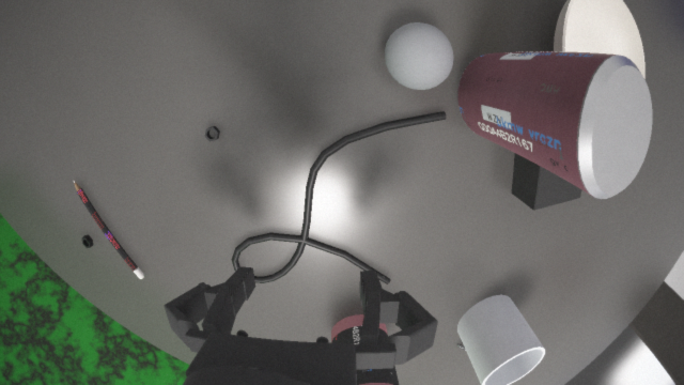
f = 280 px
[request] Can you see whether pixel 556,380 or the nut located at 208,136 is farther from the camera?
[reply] pixel 556,380
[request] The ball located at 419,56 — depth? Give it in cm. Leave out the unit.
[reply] 13.6
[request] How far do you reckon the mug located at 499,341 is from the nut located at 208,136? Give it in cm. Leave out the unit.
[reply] 31.5
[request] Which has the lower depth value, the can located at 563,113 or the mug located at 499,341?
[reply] can
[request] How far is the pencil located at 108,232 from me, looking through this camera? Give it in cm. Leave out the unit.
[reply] 20.8
